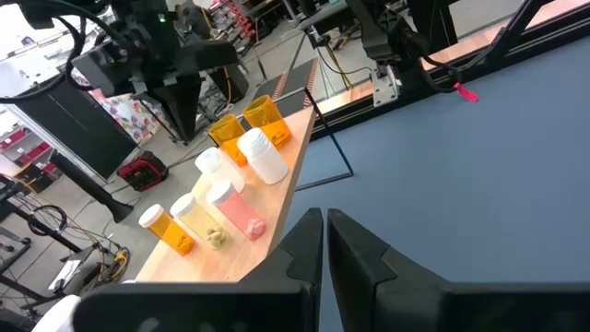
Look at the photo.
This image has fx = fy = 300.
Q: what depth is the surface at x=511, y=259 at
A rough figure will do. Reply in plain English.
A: 30 cm, roughly.
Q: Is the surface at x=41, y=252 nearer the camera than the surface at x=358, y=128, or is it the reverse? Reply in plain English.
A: The surface at x=358, y=128 is in front.
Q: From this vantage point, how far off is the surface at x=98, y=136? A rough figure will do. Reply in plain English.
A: The camera is 372 cm from the surface at x=98, y=136.
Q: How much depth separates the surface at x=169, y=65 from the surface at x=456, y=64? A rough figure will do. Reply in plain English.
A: Roughly 25 cm.
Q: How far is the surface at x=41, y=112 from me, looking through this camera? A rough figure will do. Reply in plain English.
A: Roughly 334 cm.
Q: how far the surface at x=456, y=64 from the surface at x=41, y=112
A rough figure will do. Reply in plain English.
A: roughly 426 cm
